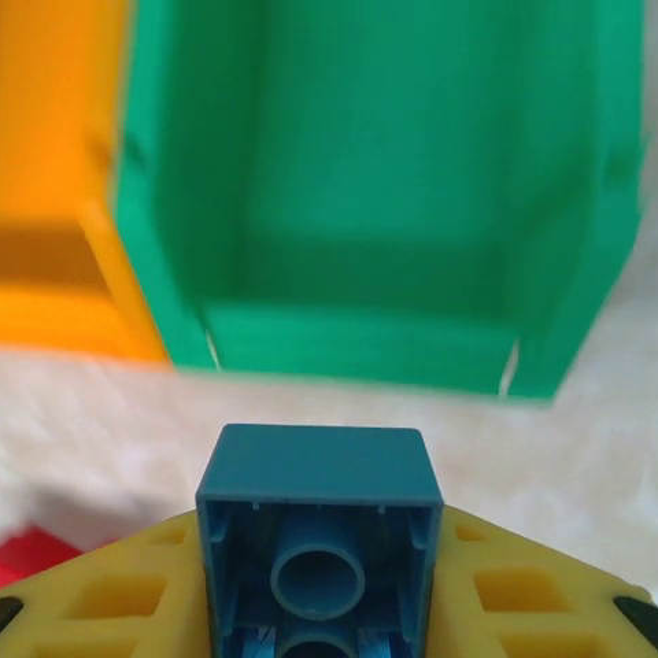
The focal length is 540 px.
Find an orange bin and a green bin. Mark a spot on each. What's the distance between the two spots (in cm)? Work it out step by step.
Orange bin: pixel (0, 309), depth: about 18.0 cm
Green bin: pixel (357, 343), depth: about 16.1 cm
Difference across the image: about 11.9 cm
Depth difference = 18.0 - 16.1 = 1.9 cm
Total distance = sqrt(difference across the image^2 + depth difference^2) = sqrt(11.9^2 + 1.9^2) = 12.1 cm
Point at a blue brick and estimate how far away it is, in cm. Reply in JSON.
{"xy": [320, 529], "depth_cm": 7.2}
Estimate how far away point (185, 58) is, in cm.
14.7
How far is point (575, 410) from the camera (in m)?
0.189
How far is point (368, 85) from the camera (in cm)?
20.2
